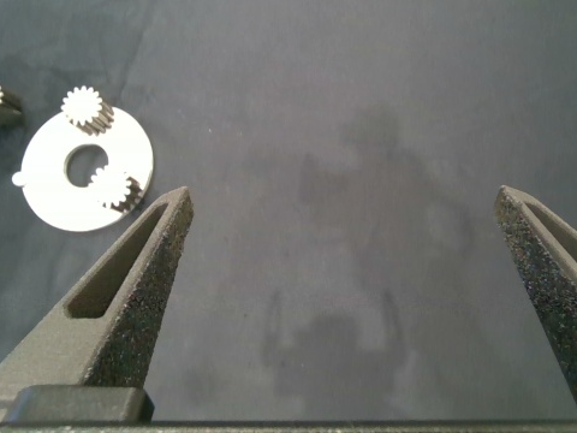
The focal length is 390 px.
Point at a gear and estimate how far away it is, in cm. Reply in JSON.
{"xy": [89, 113], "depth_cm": 38.8}
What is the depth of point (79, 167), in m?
0.414
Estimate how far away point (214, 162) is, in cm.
40.9
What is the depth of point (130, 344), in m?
0.082
